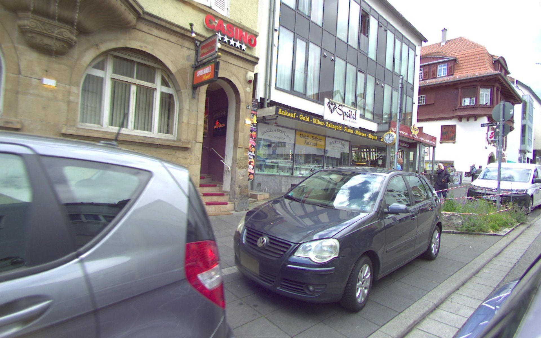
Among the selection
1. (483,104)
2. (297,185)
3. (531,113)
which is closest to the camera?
(297,185)

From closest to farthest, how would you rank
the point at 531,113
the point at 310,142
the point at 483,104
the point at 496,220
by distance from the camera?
1. the point at 496,220
2. the point at 310,142
3. the point at 483,104
4. the point at 531,113

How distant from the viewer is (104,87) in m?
5.70

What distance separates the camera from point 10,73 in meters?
4.57

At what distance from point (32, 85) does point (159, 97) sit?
7.41ft

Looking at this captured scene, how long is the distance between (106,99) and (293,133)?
878 centimetres

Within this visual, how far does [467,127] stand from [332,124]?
2060 centimetres

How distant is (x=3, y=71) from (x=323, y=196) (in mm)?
5768

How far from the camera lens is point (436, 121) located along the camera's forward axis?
2789 cm

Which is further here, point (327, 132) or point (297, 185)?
point (327, 132)

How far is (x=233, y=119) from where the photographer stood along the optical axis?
7.81 meters

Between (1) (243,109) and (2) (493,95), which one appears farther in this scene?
(2) (493,95)

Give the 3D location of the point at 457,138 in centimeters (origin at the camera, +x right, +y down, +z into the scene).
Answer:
(1813, -253, 2659)

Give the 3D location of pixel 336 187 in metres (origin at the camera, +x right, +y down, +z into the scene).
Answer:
(1.22, 0.37, 4.96)

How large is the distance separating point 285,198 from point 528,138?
45047 mm

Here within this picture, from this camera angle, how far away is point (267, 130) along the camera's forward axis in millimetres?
12129

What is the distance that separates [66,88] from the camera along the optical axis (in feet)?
16.6

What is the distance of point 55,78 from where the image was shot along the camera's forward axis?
494cm

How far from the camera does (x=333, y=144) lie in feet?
50.2

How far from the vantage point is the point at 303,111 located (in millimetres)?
13331

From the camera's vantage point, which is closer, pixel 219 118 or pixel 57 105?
pixel 57 105

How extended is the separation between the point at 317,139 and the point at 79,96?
1104cm

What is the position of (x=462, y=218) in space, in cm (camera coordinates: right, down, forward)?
(446, 117, 638)
